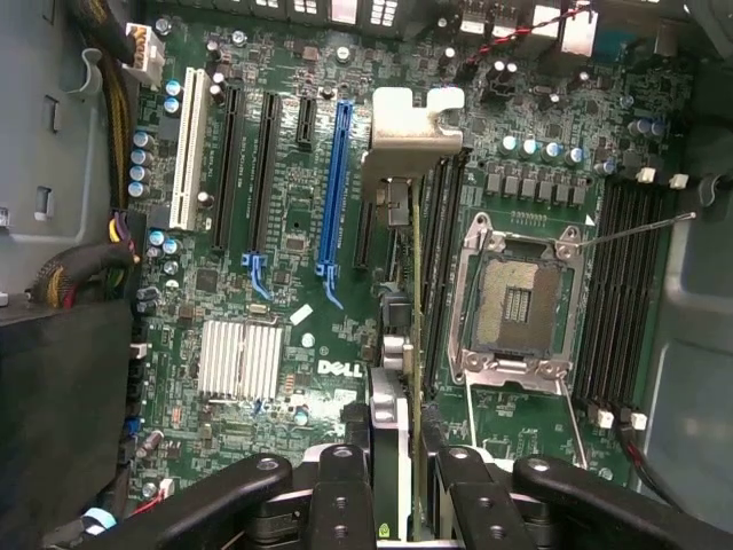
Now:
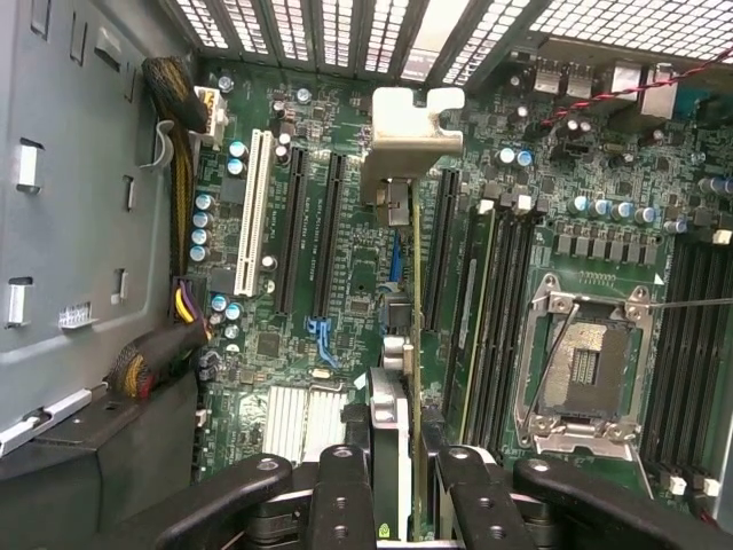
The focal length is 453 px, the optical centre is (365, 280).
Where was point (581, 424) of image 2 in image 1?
[513, 361]
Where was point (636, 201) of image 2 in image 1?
[566, 143]
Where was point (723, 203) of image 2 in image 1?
[652, 146]
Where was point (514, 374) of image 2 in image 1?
[447, 311]
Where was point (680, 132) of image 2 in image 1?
[609, 76]
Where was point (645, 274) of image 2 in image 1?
[576, 215]
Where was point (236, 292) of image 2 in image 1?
[171, 225]
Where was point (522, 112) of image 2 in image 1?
[450, 53]
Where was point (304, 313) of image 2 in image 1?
[241, 249]
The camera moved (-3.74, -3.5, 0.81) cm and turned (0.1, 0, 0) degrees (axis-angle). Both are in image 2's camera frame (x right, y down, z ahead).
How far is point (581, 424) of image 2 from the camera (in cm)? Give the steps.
Match in image 1: (513, 361)
Lens distortion: small
Corrected for the turn = (513, 361) rotated by (-0.1, 0, 0) degrees = (513, 362)
Parallax in x = 513 − 581 = -68 px
Pixels from centre = 513 − 365 = 148 px
Depth = (focal length × move right − pixels from centre × move ahead) / parallax = (453 × (-3.74) − 148 × 0.81) / (-68) = (-1694.22 − 119.88) / (-68) = -1814.1 / (-68) = 26.7 cm
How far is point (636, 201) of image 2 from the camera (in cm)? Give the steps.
Match in image 1: (566, 143)
Lens distortion: small
Corrected for the turn = (566, 143) rotated by (-0.1, 0, 0) degrees = (566, 144)
Parallax in x = 566 − 636 = -70 px
Pixels from centre = 566 − 365 = 201 px
Depth = (focal length × move right − pixels from centre × move ahead) / parallax = (453 × (-3.74) − 201 × 0.81) / (-70) = (-1694.22 − 162.81) / (-70) = -1857.03 / (-70) = 26.5 cm
